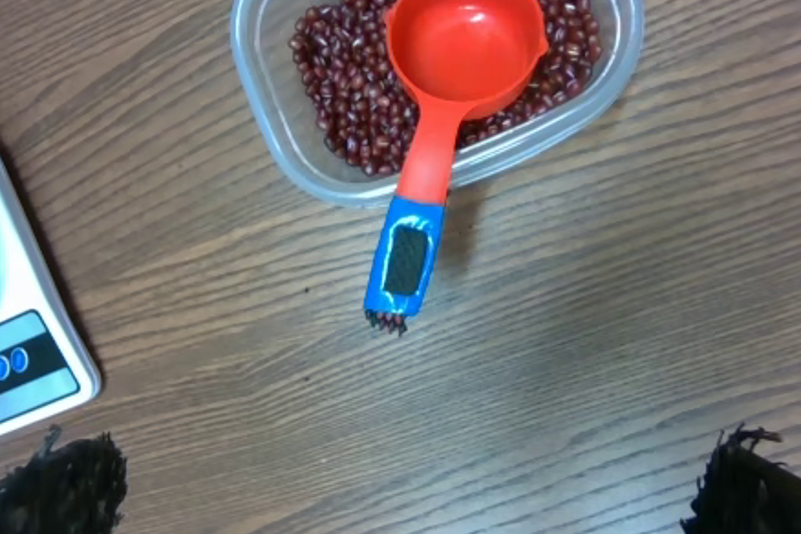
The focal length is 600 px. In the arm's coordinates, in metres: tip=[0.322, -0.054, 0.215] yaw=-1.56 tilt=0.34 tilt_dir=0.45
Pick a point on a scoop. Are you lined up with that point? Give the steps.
Scoop: pixel (465, 19)
Spot straight below the gripper: (482, 272)
Error right in the image ~ -0.008 m
Error up in the image ~ 0.120 m
Image right, in the arm's axes = (cos(yaw), sin(yaw)) = (cos(-1.56), sin(-1.56)) = (0.011, -1.000)
Image up, in the arm's axes = (-sin(yaw), cos(yaw)) = (1.000, 0.011)
Move = error right * image right + error up * image up = -0.008 * (0.011, -1.000) + 0.120 * (1.000, 0.011) = (0.120, 0.009) m
Goal = tip + move = (0.322, -0.054) + (0.120, 0.009) = (0.442, -0.045) m
Distance to move = sqrt(0.120**2 + 0.009**2) = 0.120 m
Lined up (within 0.02 m)? 0.120 >= 0.02, so no
